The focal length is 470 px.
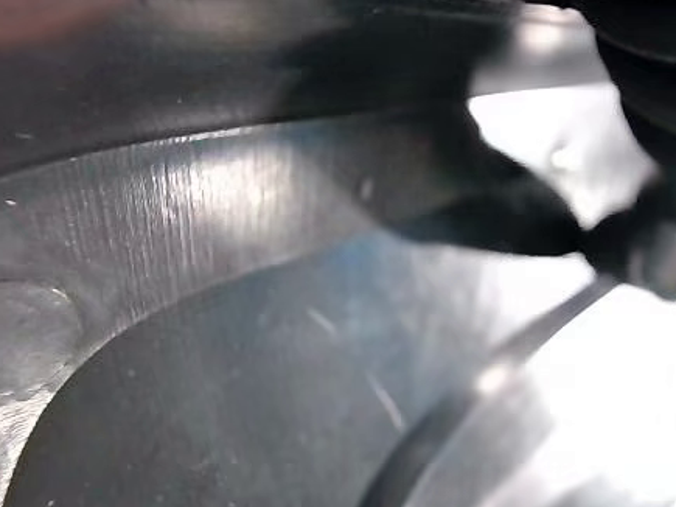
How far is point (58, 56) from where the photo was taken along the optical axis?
2.33 inches

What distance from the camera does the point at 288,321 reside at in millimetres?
87

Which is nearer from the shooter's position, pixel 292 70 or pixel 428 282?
pixel 292 70

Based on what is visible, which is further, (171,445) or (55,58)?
(171,445)

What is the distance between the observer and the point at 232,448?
0.087 metres

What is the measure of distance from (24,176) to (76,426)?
0.038m

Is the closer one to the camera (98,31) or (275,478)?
(98,31)

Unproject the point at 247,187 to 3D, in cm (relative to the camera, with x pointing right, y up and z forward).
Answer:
(-1.4, 1.1, 8.0)

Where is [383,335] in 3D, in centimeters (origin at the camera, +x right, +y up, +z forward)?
(0.9, -1.6, 9.4)

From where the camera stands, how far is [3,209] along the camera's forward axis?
0.231 ft

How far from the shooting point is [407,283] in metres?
0.097

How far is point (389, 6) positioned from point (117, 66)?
3.5cm

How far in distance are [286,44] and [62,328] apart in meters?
0.052

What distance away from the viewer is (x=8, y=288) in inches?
2.86

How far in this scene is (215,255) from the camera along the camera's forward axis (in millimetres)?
80

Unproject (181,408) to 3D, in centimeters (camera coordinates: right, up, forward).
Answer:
(-2.5, -2.5, 8.3)

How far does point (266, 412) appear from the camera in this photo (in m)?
0.088

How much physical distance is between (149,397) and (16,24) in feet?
0.176

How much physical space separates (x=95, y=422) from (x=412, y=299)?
5.7cm

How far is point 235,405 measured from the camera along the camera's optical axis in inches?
3.38
